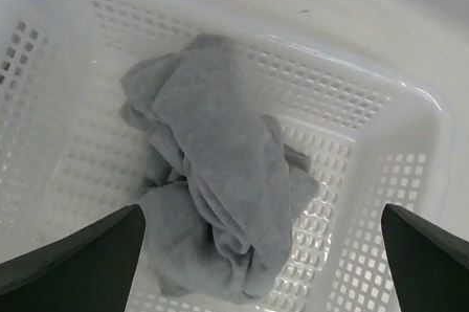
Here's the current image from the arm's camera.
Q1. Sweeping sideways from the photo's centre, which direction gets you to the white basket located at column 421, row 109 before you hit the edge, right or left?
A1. right

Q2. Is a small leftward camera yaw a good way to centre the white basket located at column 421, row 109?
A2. no

